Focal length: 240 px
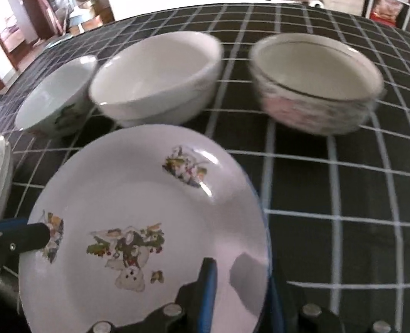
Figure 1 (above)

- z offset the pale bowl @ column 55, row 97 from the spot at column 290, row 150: 7.4 centimeters
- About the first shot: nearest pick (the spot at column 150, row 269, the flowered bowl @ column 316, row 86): the spot at column 150, row 269
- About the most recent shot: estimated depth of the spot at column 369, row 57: 26.1 centimeters
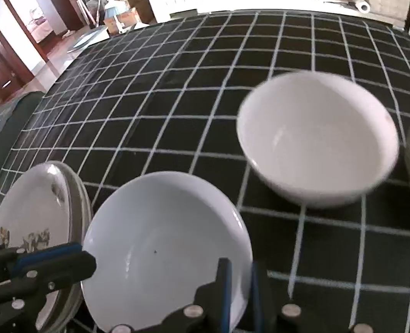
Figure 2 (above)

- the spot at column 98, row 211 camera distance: 15.5 centimeters
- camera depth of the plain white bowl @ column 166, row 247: 16.2 centimeters
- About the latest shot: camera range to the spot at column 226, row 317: 7.1 centimeters
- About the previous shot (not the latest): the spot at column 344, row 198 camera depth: 15.4 centimeters
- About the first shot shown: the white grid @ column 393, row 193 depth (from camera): 14.7 centimeters
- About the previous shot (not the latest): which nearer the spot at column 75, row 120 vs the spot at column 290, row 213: the spot at column 290, row 213
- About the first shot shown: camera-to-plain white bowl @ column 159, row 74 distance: 23.5 centimeters
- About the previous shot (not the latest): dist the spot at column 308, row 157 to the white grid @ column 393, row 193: 8.1 centimeters
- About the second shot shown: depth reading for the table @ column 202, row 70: 30.9 centimeters
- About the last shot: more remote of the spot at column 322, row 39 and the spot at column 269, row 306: the spot at column 322, row 39
